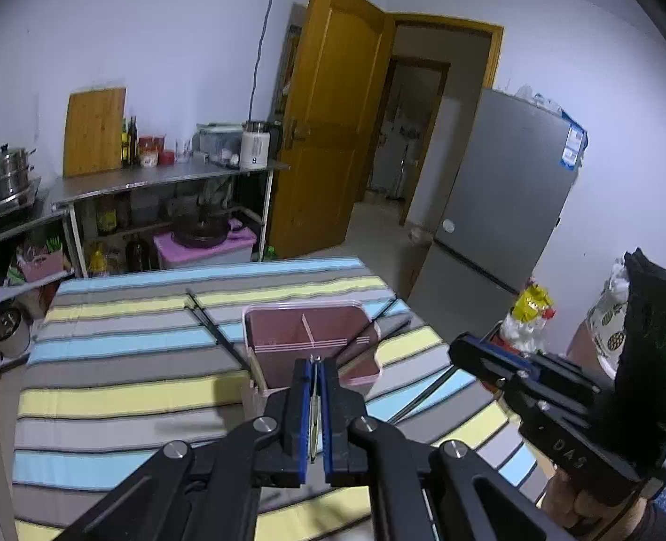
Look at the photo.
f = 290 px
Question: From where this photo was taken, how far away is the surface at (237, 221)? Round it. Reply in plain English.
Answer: The depth at the surface at (237, 221) is 5 feet.

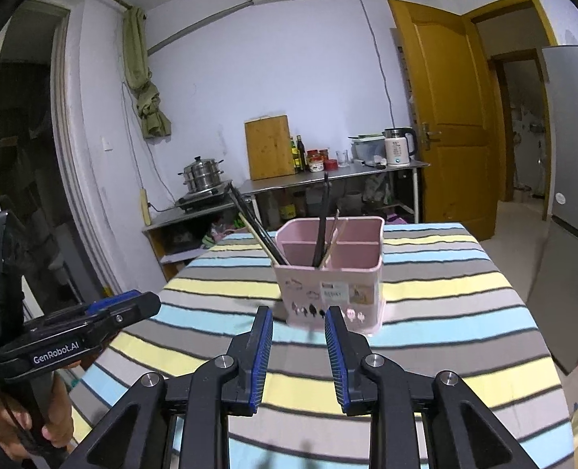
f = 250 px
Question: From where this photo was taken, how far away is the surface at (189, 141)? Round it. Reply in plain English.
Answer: The depth at the surface at (189, 141) is 5 feet.

